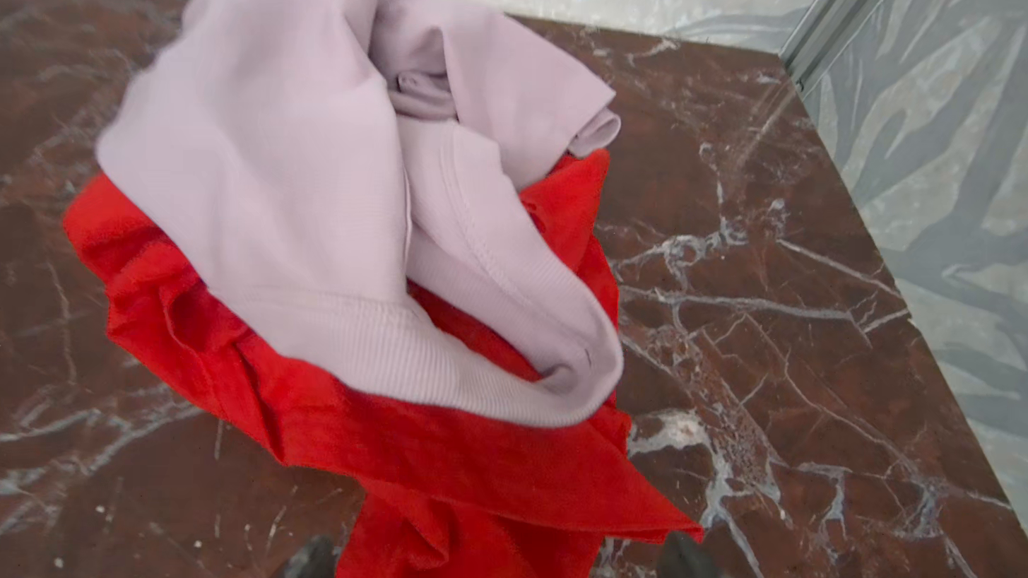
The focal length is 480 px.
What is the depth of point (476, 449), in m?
0.181
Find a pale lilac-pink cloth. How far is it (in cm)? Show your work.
Pixel: (328, 141)
Opposite edges: (168, 47), (610, 318)
Apparent size = √((610 − 168)² + (318 − 47)²) = 518 px
True size ≈ 19.4 cm
Distance = focal length × true size / apparent size = 480 × 19.4 / 518 = 18.0 cm
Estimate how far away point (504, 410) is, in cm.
15.6
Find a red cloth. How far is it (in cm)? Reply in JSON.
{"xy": [492, 506], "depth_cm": 17.3}
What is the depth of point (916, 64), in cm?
37.4
